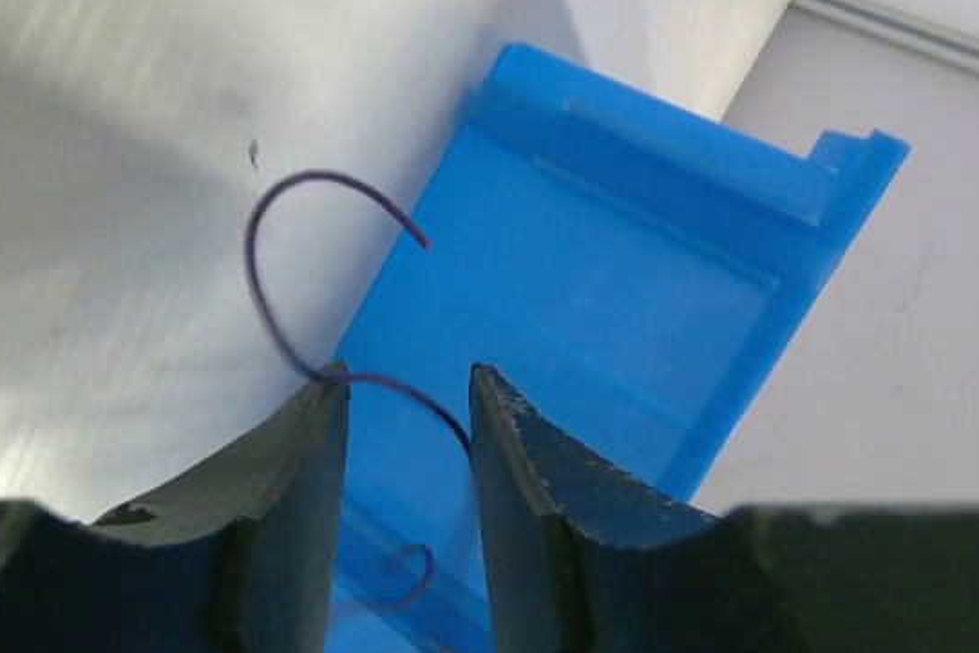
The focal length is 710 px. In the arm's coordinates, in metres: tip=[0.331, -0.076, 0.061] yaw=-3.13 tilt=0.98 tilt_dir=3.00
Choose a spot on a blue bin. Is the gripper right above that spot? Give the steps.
Blue bin: at (630, 255)
Going straight down, the gripper lands at: (238, 272)
Gap right in the image ~ 0.075 m
Gap up in the image ~ -0.026 m, ignoring height (the point only appears above the landing spot because of the viewpoint)
Image right, in the arm's axes = (cos(yaw), sin(yaw)) = (cos(-3.13), sin(-3.13)) = (-1.000, -0.012)
Image up, in the arm's axes = (-sin(yaw), cos(yaw)) = (0.012, -1.000)
Move = gap right * image right + gap up * image up = 0.075 * (-1.000, -0.012) + (-0.026) * (0.012, -1.000) = (-0.075, 0.025) m
Goal = tip + move = (0.331, -0.076) + (-0.075, 0.025) = (0.256, -0.051) m
Distance to move = sqrt((-0.075)**2 + 0.025**2) = 0.079 m
Lined up (within 0.02 m)? 0.079 >= 0.02, so no
